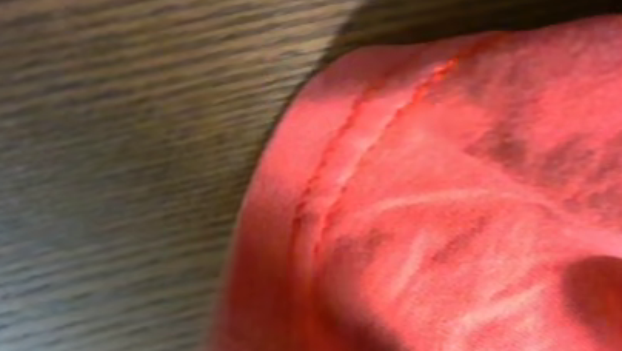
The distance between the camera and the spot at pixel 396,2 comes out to 7.9 centimetres.
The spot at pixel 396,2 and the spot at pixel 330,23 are 1.1 centimetres apart.
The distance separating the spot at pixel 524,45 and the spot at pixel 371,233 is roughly 3.9 centimetres.
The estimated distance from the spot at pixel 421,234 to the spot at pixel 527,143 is 2.3 centimetres.
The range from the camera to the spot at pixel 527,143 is 8.0 centimetres.
